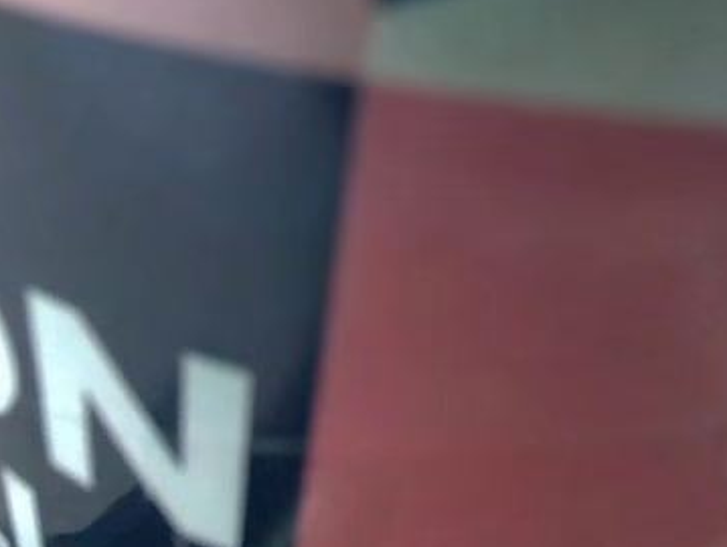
- Say how far pixel x=239, y=150 is from pixel x=689, y=343. [metres] Roughly is fine. Digits only.
= 0.03
- i need the depth for pixel x=31, y=205
[metres] Roughly is fine. Digits only.
= 0.05
- How far is pixel x=493, y=55 from where the picture was taken (metres)? Roughly is fine. Digits only.
= 0.05
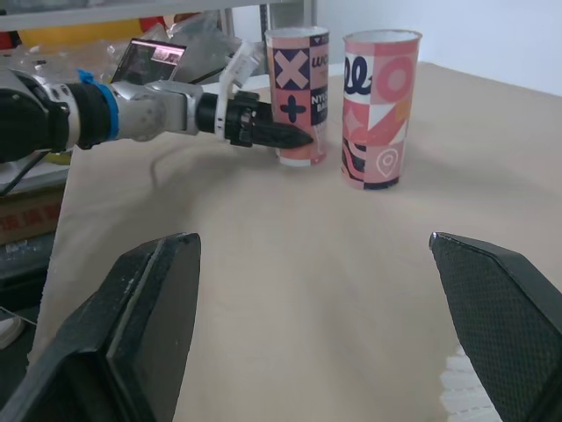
- Say how far pixel x=370, y=228 is from pixel x=171, y=85. [metres] Roughly is fine. Digits only.
= 0.27
- i need the depth for pixel x=74, y=159
[metres] Roughly is fine. Digits only.
= 0.46
- How far is pixel x=370, y=228 from where the picture was taken (metres)? Roughly is fine. Digits only.
= 0.31
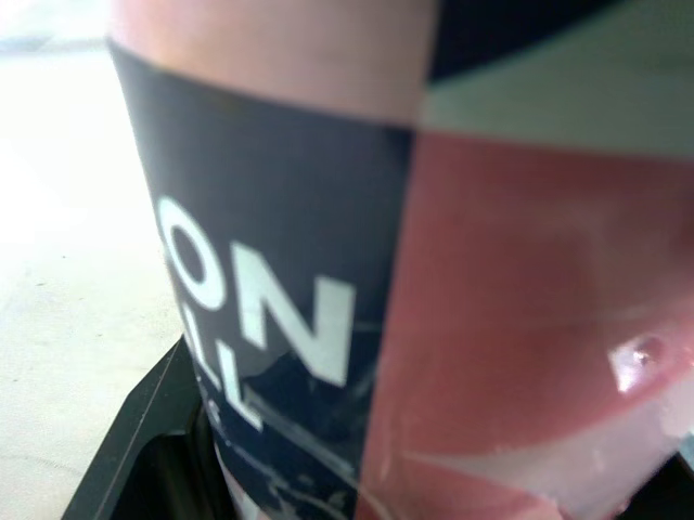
- Say how far pixel x=471, y=263 is from pixel x=28, y=399. [metres] Roughly is fine. Digits only.
= 0.11
- i need the depth for pixel x=442, y=197
[metres] Roughly is fine. Digits only.
= 0.04
- How far is pixel x=471, y=263 from where the picture was taken (metres)? Roughly is fine. Digits only.
= 0.05
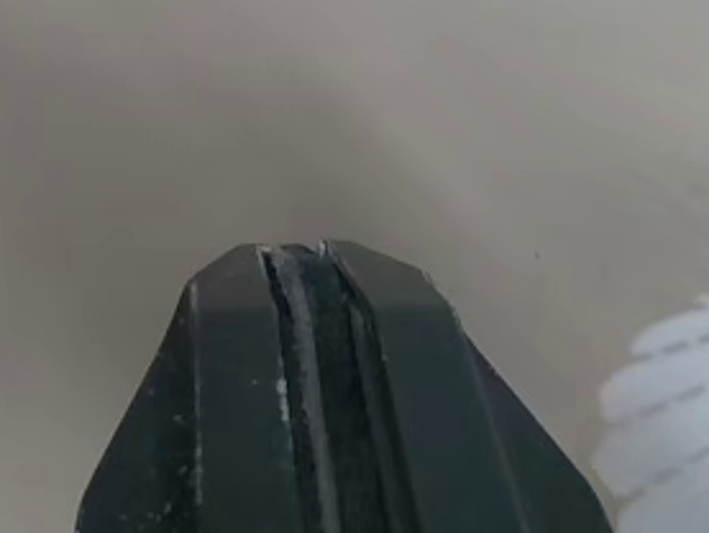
- Say how far pixel x=444, y=137 is from pixel x=323, y=375. [metres] Roughly is fine. Digits only.
= 0.11
- i need the depth for pixel x=323, y=375
[metres] Roughly is fine. Digits only.
= 0.07
- How far is pixel x=677, y=129 from where the picture was taken (metres)? Roughly is fine. Digits only.
= 0.17
